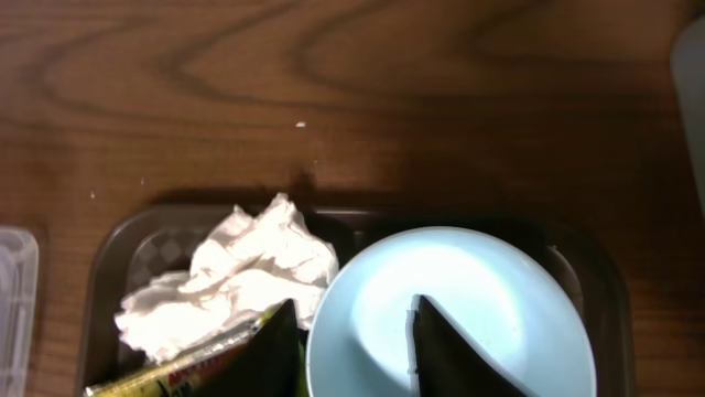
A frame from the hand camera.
**Question:** The gripper needs to line up with the white napkin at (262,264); what side-to-side move does that take? Tell me briefly.
**Answer:** About 45 mm left.

**Question:** What's the approach-axis offset to the white napkin from the fingertips? Tell me briefly.
**Answer:** Roughly 82 mm.

**Question:** Please find the distance between the bowl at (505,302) and the gripper's fingertips. Tell me briefly.
**Answer:** Approximately 112 mm.

